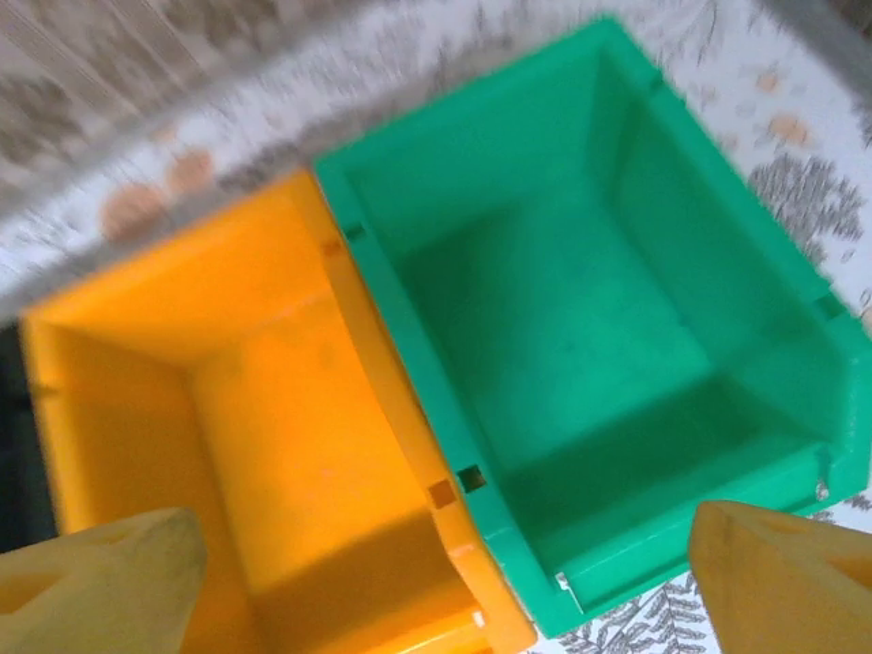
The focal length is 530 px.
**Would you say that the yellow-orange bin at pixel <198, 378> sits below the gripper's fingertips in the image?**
no

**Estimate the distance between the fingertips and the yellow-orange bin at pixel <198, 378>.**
approximately 8.1 in

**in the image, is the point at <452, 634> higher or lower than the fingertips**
lower

